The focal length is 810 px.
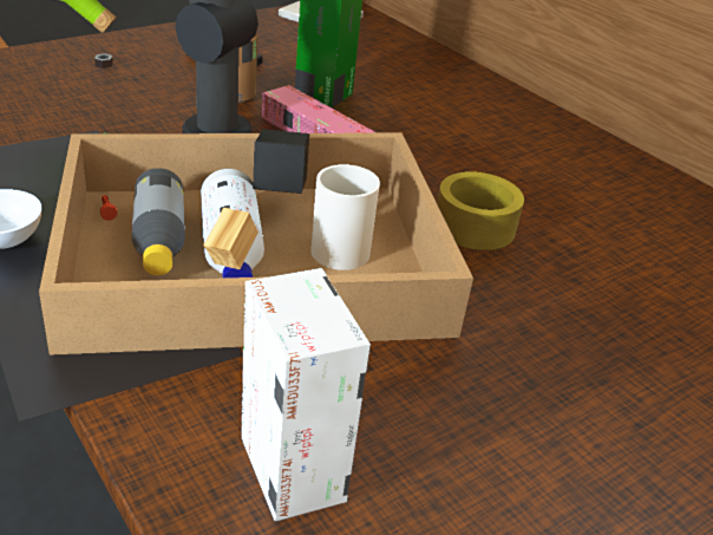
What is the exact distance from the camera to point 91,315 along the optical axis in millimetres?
729

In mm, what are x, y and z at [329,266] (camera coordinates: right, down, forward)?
(-29, -1, 896)

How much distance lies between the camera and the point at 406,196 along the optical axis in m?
0.963

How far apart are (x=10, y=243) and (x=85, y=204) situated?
0.121m

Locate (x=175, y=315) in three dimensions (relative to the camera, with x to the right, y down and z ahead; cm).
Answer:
(-16.8, 4.5, 74.6)

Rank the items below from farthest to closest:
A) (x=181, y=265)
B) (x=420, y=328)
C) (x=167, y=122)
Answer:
(x=167, y=122) → (x=181, y=265) → (x=420, y=328)

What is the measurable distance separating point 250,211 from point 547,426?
37.2 centimetres

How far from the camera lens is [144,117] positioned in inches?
45.36

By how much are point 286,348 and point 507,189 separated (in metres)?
0.530

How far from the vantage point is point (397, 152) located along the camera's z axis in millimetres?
999

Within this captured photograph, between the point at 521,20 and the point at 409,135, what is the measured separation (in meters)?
0.315

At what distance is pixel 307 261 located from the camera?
2.962ft

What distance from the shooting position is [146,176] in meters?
0.913

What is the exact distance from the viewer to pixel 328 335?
0.552 m

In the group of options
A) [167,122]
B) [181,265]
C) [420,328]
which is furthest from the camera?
[167,122]

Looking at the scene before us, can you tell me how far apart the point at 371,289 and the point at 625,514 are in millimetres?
287

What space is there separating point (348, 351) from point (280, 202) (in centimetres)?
47.8

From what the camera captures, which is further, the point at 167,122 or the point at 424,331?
the point at 167,122

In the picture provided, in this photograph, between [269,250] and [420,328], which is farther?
[269,250]

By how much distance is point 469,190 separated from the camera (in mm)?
1015

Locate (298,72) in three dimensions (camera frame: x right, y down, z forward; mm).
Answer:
(-89, -295, 1228)

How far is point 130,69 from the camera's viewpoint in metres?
1.282

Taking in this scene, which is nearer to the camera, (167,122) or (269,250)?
(269,250)
